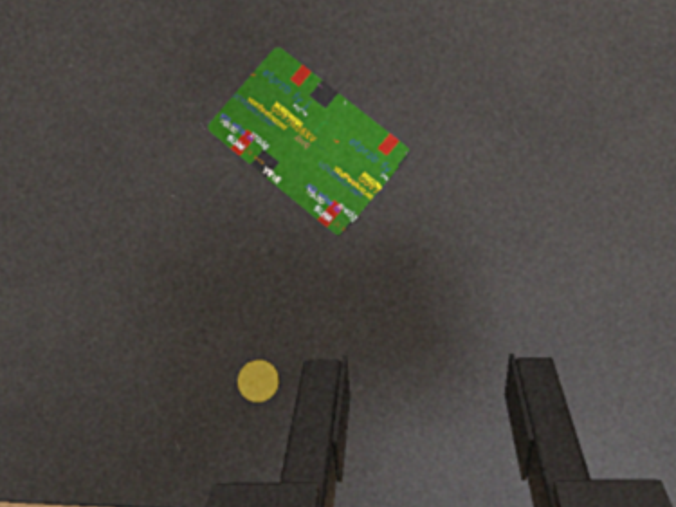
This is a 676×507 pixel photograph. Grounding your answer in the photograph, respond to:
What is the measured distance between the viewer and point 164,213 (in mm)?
287

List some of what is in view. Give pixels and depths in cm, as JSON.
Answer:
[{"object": "card", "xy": [309, 141], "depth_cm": 28.0}, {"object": "coin", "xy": [258, 381], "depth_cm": 26.7}]

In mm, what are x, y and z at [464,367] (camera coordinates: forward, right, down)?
(254, 58, 52)

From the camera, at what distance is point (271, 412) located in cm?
26.6

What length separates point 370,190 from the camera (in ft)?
0.892

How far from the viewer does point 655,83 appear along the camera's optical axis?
25.8 cm

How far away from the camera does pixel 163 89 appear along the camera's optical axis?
0.972ft

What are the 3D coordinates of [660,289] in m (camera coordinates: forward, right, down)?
(0.245, 0.147, 0.016)

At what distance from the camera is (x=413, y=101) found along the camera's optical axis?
0.275 metres

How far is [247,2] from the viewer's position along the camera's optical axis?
29.6 centimetres

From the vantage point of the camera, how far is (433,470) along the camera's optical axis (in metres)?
0.251
